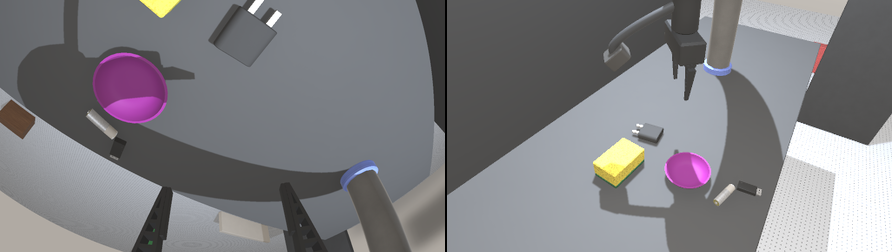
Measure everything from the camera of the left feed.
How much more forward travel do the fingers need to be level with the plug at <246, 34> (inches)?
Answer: 4.7
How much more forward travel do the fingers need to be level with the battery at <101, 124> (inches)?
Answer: 4.9
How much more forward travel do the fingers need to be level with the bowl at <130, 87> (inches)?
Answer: 5.2
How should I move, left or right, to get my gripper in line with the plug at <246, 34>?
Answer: right
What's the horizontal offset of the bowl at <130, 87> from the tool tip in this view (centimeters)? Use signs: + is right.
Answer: -10.7
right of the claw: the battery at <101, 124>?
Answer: no
